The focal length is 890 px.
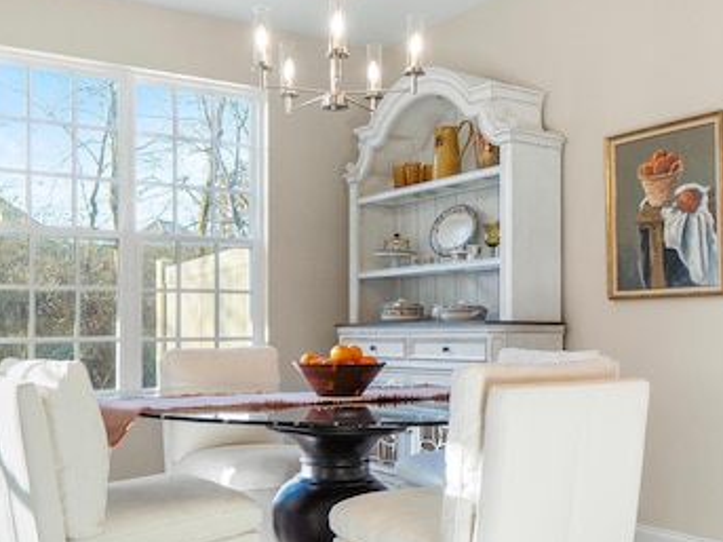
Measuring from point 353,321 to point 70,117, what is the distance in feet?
6.15

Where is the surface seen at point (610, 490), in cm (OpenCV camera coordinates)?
(58, 51, 207)

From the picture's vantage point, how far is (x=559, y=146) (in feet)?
14.4

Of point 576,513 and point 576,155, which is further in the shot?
point 576,155

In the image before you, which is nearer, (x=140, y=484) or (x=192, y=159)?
(x=140, y=484)

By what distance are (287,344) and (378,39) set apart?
6.31ft

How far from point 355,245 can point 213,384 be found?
175cm

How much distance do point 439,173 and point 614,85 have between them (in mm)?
1001

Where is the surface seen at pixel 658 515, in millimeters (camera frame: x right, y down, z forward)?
(1287, 1062, 3854)

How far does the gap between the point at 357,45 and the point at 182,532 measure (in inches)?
153

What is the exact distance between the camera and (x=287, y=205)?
5.24 m

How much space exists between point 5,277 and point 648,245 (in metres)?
3.07

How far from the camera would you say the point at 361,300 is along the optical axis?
5.17 metres

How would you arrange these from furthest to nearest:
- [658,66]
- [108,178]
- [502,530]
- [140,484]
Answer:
[108,178] > [658,66] > [140,484] > [502,530]

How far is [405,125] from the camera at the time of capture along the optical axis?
5.18 metres

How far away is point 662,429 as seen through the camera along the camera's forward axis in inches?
152

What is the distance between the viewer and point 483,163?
4525mm

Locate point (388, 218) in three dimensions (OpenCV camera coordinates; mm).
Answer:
(160, -307, 5322)

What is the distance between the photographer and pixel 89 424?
2157 millimetres

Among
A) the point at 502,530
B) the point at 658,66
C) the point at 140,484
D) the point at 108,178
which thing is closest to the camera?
the point at 502,530

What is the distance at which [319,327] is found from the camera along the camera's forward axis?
5304 millimetres

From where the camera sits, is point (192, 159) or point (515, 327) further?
point (192, 159)

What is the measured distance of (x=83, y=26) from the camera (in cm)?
466
